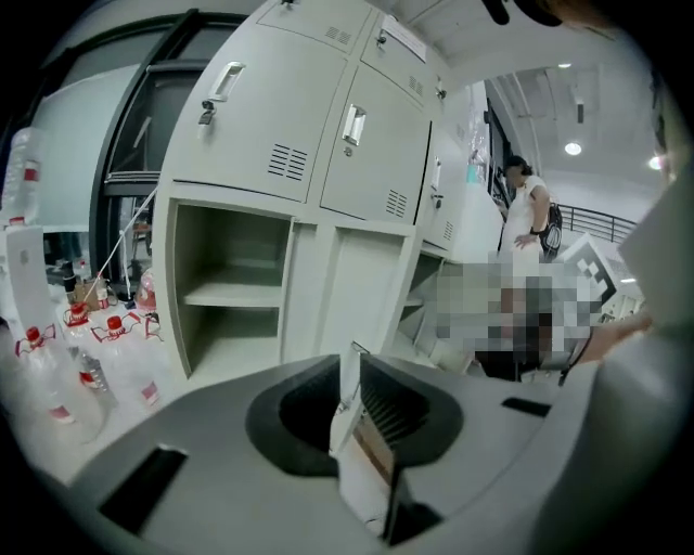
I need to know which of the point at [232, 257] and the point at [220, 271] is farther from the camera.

the point at [232, 257]

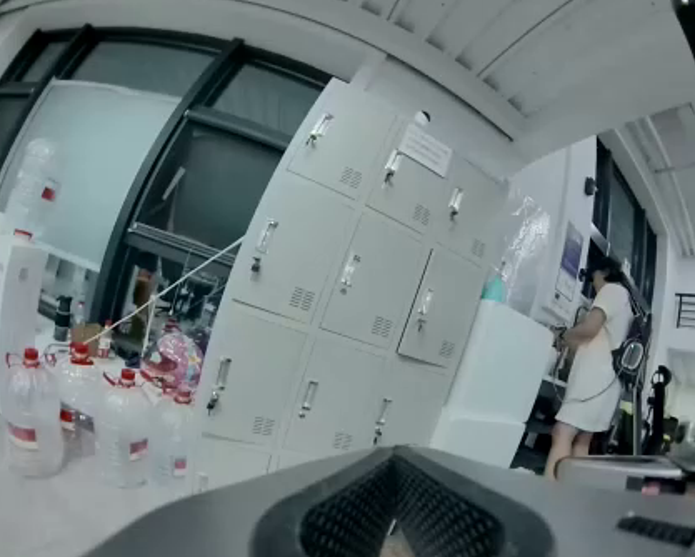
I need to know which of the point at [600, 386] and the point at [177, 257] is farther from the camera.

the point at [177, 257]

